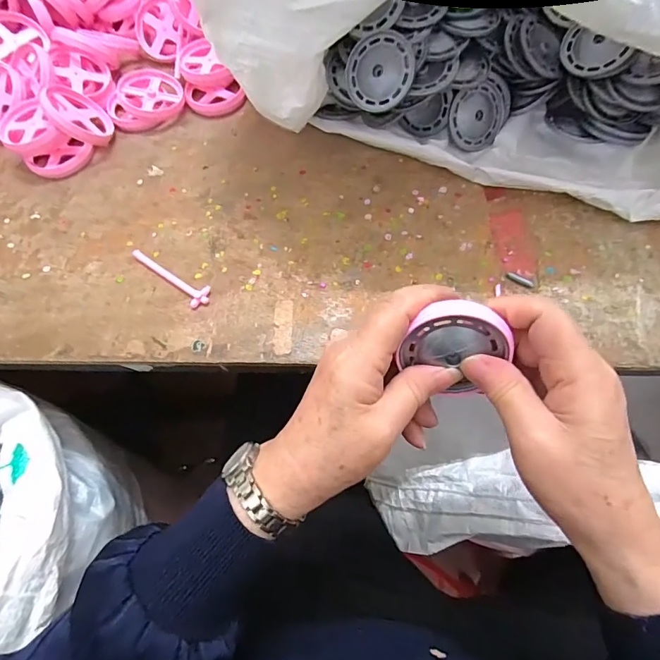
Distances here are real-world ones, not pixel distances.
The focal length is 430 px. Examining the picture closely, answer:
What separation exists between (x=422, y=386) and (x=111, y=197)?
35.1 centimetres

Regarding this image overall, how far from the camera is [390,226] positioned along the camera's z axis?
378 mm

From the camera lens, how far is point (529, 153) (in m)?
0.404

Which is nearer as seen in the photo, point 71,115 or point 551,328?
point 551,328

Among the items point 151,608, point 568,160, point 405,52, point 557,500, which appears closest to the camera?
point 557,500

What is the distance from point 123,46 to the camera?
0.487 meters

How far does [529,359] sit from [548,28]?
0.331 metres

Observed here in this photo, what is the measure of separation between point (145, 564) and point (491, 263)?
326 millimetres

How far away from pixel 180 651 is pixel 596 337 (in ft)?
1.116

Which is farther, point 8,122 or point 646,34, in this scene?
point 8,122

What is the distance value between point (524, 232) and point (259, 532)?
0.315 m

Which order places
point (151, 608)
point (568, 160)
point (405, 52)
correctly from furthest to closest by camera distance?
point (568, 160)
point (405, 52)
point (151, 608)

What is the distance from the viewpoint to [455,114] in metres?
0.387

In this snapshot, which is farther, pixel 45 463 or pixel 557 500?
pixel 45 463

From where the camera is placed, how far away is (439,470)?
401mm

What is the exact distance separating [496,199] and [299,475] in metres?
0.303

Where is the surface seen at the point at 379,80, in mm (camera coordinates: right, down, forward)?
(40, -204, 350)

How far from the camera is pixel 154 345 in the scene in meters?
0.338

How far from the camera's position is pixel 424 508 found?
40.4 cm

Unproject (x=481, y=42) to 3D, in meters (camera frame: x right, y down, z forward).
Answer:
(0.135, -0.255, 0.380)

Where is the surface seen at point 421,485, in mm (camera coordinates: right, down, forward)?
(87, 148, 407)

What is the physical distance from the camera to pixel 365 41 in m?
0.349

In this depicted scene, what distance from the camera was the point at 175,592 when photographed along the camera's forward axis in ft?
0.786
